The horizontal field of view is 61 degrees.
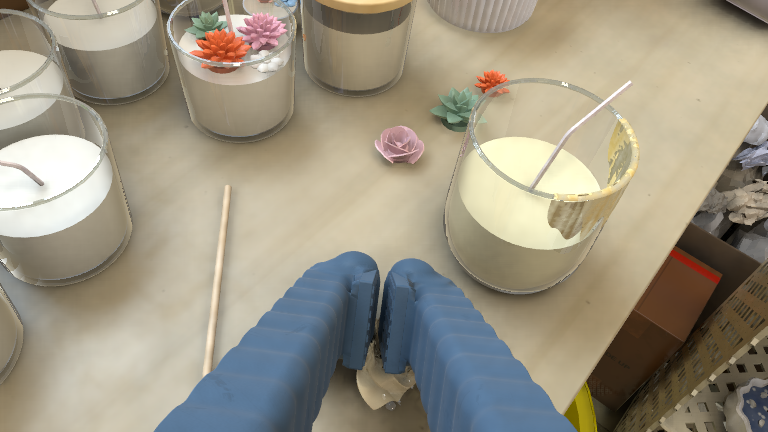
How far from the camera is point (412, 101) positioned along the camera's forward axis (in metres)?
0.423

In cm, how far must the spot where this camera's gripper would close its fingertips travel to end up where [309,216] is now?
8.2

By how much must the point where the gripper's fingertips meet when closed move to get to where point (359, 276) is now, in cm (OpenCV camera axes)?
(-0.8, -1.7, -2.5)

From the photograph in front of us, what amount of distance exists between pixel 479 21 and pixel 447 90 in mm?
69

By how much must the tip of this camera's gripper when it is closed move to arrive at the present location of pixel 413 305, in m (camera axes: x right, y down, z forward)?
(0.014, -0.006, -0.034)

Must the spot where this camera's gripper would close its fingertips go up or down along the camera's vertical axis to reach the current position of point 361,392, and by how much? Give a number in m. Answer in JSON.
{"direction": "down", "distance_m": 0.037}

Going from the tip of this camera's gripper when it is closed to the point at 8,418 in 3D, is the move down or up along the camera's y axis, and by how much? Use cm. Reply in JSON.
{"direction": "down", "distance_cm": 4.4}

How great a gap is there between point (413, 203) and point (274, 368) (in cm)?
22.3

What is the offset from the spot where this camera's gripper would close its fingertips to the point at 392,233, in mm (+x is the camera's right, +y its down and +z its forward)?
(7, -33, 56)

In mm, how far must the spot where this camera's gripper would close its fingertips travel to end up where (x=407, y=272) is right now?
25

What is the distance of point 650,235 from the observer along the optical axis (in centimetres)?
37.2

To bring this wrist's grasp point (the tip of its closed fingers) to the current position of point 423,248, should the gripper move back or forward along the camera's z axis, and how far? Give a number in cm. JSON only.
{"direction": "forward", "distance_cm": 5.2}

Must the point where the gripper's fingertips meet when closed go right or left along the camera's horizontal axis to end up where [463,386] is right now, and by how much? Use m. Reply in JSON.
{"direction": "right", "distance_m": 0.023}

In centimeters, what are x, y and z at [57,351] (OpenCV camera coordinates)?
(-15.1, 6.2, 29.8)

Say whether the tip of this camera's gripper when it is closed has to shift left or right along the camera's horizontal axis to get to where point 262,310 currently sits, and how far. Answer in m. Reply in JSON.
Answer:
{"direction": "left", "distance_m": 0.058}

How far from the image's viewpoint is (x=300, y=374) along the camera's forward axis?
0.521ft

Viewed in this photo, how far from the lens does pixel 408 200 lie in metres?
0.372

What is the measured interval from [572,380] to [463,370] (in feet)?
0.513

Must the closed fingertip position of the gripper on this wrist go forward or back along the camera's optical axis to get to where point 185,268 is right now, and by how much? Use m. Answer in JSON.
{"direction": "forward", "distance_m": 0.031}

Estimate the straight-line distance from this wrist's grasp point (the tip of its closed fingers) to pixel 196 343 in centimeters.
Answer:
8.9
